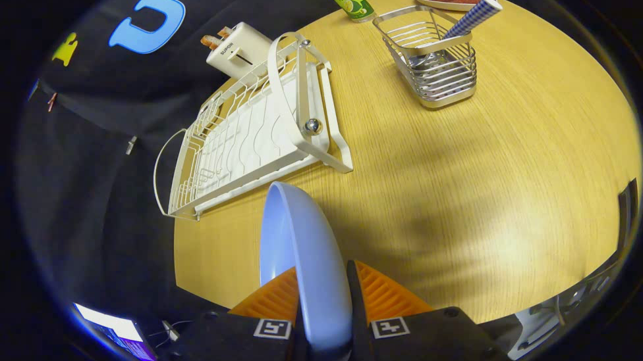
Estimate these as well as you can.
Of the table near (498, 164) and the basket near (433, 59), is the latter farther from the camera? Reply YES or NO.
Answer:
YES.
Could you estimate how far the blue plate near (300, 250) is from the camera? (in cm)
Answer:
9.5 centimetres.
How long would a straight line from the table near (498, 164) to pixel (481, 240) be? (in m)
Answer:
0.080 metres.
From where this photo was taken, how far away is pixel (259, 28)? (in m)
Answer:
0.514 metres.
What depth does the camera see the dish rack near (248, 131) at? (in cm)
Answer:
38.6 centimetres.
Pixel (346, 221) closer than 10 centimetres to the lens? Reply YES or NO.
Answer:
NO.
